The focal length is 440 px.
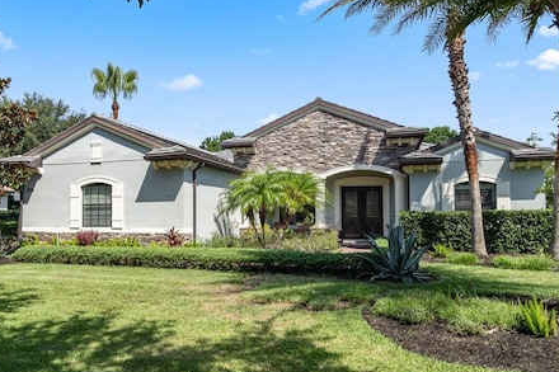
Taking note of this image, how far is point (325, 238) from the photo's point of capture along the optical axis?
17.0m

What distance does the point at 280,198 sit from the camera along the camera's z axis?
16196 mm

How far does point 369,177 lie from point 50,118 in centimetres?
3165

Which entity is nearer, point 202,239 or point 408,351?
point 408,351

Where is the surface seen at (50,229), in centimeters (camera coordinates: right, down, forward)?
(-892, 166, 1805)

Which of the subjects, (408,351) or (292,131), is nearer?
(408,351)

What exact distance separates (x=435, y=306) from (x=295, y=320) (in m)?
2.02

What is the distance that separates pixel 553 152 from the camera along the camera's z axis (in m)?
15.7

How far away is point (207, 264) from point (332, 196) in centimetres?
960

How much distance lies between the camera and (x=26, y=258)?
48.4 ft

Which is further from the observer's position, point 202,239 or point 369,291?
point 202,239

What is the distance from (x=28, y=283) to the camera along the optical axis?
34.2ft

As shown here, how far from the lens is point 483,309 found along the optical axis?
5886mm

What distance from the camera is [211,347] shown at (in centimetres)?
547

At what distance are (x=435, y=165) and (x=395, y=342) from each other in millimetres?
12796

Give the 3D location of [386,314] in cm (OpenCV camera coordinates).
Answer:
(158, 187, 651)

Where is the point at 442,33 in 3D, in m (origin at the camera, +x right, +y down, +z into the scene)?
(5.13, -4.78, 13.41)

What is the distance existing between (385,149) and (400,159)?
160 cm

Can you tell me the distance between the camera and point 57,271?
12.5 metres

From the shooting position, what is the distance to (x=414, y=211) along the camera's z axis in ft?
53.9

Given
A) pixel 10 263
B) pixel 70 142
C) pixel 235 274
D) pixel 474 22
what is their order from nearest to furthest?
pixel 474 22, pixel 235 274, pixel 10 263, pixel 70 142

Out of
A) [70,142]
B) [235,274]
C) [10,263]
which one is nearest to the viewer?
[235,274]

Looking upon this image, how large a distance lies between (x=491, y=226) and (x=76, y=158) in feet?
51.4
